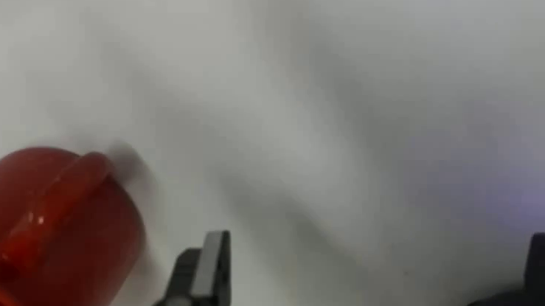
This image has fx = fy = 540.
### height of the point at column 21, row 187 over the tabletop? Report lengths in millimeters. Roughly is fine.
36 millimeters

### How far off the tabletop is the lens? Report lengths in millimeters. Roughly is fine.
178 millimeters

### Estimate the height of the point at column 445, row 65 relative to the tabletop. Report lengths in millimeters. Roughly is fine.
0 millimeters

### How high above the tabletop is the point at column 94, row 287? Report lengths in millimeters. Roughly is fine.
45 millimeters

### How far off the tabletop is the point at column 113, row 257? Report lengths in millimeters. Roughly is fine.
28 millimeters

